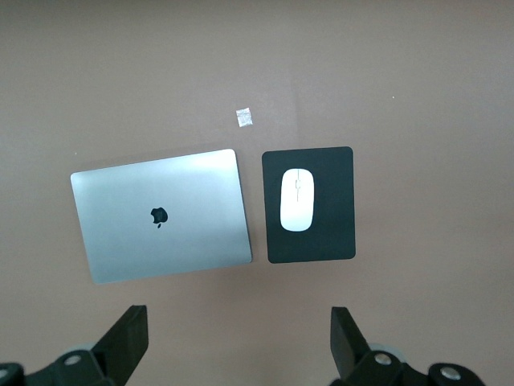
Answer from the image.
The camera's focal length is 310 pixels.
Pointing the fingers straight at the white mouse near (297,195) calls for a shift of 3 inches to the right and 1 inch up.
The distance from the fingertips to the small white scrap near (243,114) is 17 inches.
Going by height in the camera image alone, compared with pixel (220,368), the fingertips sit higher.
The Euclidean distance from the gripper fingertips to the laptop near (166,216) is 17 inches.
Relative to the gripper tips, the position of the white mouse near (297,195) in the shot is higher.
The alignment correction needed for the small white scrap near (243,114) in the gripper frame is 1 inch to the left and 7 inches up.
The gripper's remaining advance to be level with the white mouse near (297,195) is 16 inches.
